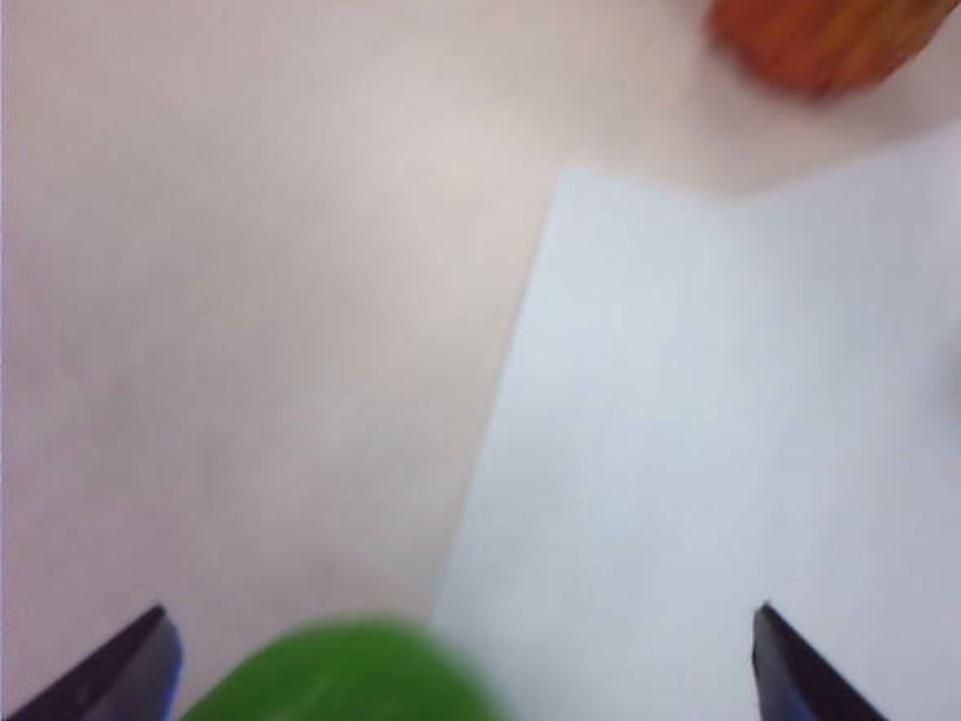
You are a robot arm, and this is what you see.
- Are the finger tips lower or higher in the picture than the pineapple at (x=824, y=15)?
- lower
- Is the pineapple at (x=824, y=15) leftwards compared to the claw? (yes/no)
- no
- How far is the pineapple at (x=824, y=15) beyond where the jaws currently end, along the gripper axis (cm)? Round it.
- 23 cm
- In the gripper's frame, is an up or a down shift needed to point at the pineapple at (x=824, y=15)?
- up
